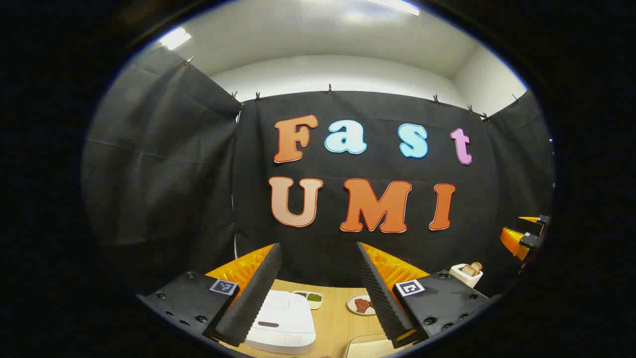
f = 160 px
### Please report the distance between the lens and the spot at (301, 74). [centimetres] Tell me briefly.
The spot at (301, 74) sits 106.7 cm from the camera.

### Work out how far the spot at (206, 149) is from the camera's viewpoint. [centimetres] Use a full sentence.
The distance between the lens and the spot at (206, 149) is 74.3 cm.

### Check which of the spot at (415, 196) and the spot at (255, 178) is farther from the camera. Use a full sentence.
Comparing the spot at (415, 196) with the spot at (255, 178), the object at greater depth is the spot at (255, 178).

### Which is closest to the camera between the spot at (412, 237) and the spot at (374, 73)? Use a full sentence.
Between the spot at (412, 237) and the spot at (374, 73), the lens is nearest to the spot at (412, 237).

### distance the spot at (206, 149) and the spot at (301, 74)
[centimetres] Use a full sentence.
The spot at (206, 149) and the spot at (301, 74) sit about 101.5 cm from each other.

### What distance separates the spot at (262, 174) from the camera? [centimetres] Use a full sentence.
Seen from the camera, the spot at (262, 174) lies at a depth of 95.7 cm.

